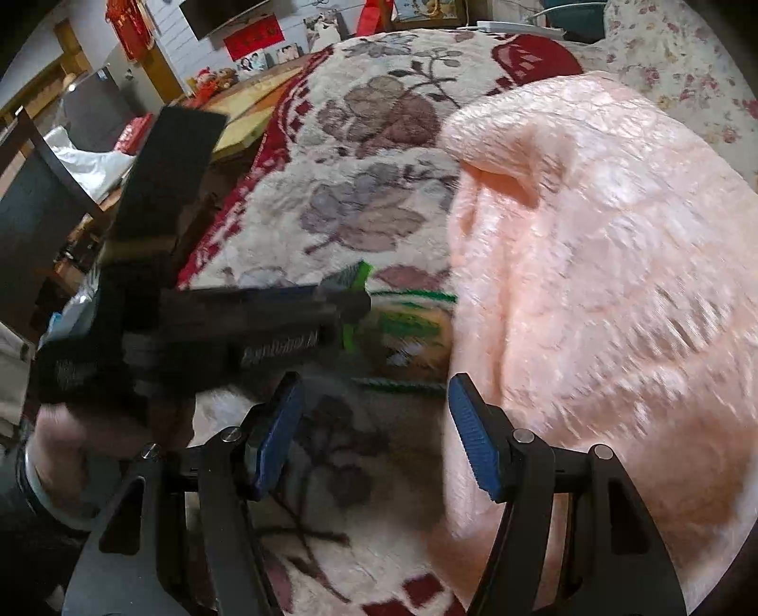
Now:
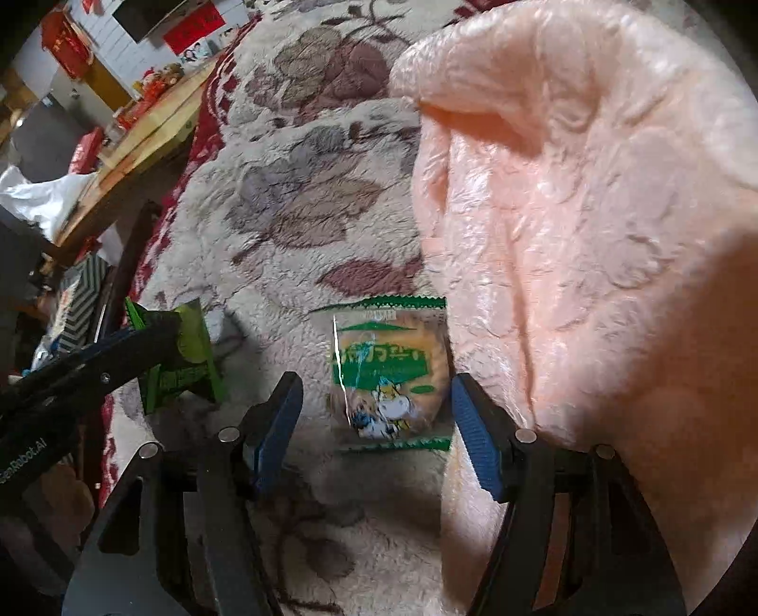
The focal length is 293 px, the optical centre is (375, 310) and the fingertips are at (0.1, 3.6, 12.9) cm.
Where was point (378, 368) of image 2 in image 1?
[408, 331]
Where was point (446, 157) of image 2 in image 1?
[475, 202]
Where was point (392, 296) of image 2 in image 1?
[424, 291]
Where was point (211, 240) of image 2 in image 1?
[284, 234]
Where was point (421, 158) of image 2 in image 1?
[456, 200]
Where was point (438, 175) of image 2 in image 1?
[467, 214]
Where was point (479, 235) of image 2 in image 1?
[487, 257]
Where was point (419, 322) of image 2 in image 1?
[440, 308]
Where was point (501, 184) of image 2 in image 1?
[508, 223]
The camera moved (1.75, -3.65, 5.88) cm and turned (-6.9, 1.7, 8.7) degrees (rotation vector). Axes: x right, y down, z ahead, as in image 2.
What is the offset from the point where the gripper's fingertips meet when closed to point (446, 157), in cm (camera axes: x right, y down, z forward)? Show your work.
In image 1: (475, 202)
Lens distortion: too large to triangulate
Depth by eye ≈ 14.5 cm
Right of the camera ≈ 4.0 cm
Down from the camera ≈ -8.6 cm
Offset = (right, down, depth) − fingertips = (4.0, -8.6, 14.5) − (0.1, 3.6, 12.9) = (3.9, -12.2, 1.6) cm
Between the fingers? no
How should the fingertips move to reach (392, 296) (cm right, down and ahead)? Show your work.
In image 1: (424, 291)
Lens distortion: small
With the camera's turn undone = (424, 291) rotated by (6.9, -1.7, -8.7) degrees = (410, 249)
Parallax in y = 249 − 296 = -47 px
Pixels from centre = 249 − 310 = -61 px
Depth = (focal length × move down − pixels from centre × move ahead) ÷ parallax = (293 × (-3.65) − (-61) × 5.88) ÷ (-47) = (-1069.45 − (-358.68)) ÷ (-47) = -710.77 ÷ (-47) = 15.1 cm
Right of the camera = (x − centre x) × depth ÷ focal length = (392 − 375) × 15.1 ÷ 293 = 0.9 cm
Down from the camera = (y − centre y) × depth ÷ focal length = (296 − 310) × 15.1 ÷ 293 = -0.7 cm
Offset = (right, down, depth) − fingertips = (0.9, -0.7, 15.1) − (0.1, 3.6, 12.9) = (0.8, -4.3, 2.2) cm
Between the fingers? no
